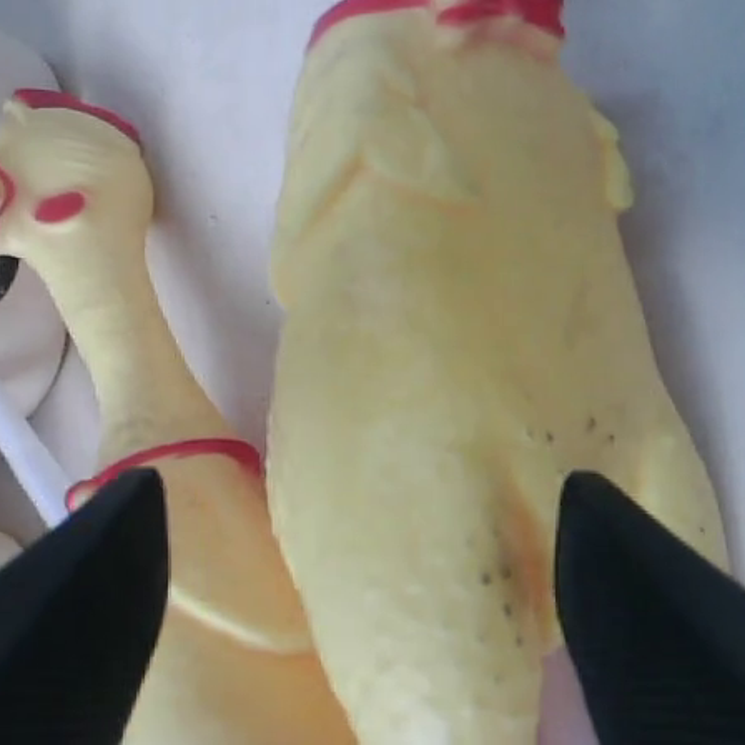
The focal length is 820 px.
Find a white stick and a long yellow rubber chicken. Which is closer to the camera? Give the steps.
White stick: at (42, 478), depth ≈ 26.1 cm
Long yellow rubber chicken: at (466, 355), depth ≈ 13.4 cm
Comparison: 13.4 < 26.1
Closer: long yellow rubber chicken
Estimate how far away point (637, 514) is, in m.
0.10
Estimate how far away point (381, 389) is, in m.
0.13
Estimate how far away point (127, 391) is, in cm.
22.1
